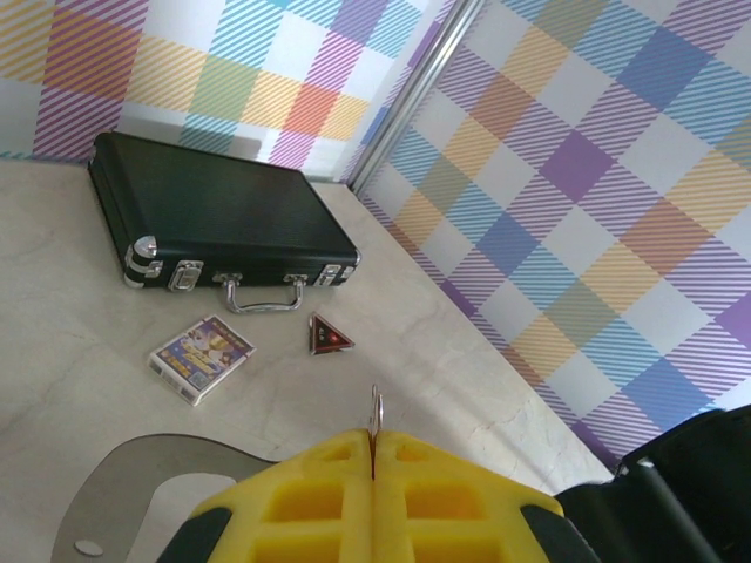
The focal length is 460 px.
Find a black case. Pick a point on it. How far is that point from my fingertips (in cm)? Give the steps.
Where the fingertips would meet: at (372, 457), depth ≈ 9.3 cm
Black case: at (196, 217), depth ≈ 49.9 cm
Ahead = object depth - fingertip depth = 49.9 - 9.3 = 40.6 cm
Right of the fingertips ≈ -18.8 cm
Down from the fingertips ≈ -10.6 cm
Distance = √(ahead² + right² + down²) = √(40.6² + (-18.8)² + (-10.6)²) = 46.0 cm
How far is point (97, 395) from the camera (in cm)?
37.2
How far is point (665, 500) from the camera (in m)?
0.206
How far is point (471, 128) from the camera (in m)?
0.868
